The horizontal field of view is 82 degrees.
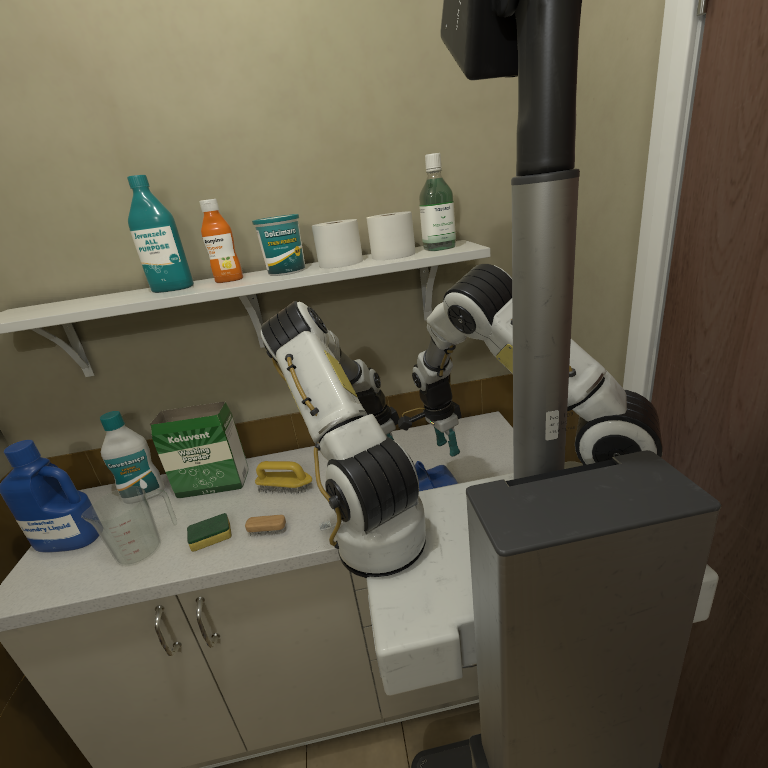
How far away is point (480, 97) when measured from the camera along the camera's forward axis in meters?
1.089

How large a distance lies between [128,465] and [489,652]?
43.37 inches

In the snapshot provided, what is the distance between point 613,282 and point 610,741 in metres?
0.793

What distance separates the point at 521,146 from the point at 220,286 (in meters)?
0.833

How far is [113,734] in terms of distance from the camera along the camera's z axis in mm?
1164

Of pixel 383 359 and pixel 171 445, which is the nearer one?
pixel 171 445

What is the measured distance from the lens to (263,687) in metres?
1.179

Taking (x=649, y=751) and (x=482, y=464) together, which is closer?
(x=649, y=751)

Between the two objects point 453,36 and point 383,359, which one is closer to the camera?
point 453,36

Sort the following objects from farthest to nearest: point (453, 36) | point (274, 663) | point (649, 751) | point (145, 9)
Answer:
point (274, 663)
point (145, 9)
point (649, 751)
point (453, 36)

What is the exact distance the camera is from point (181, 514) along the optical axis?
1.167 meters

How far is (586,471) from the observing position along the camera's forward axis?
1.359 ft

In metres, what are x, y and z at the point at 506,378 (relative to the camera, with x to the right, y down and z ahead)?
(0.395, -0.018, 1.411)

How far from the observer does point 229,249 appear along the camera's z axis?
3.381 ft

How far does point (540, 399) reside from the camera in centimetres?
41.4

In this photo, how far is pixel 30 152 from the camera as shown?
0.998 m

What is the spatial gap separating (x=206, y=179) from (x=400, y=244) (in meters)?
0.503

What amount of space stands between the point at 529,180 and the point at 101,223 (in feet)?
3.658

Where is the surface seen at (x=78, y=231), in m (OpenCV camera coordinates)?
(-0.749, -0.374, 1.074)

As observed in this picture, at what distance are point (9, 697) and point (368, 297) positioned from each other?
138.7cm

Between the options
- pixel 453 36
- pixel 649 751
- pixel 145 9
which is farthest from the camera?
pixel 145 9

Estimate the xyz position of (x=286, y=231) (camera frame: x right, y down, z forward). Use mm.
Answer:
(-225, -351, 1009)

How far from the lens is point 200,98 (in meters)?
1.005
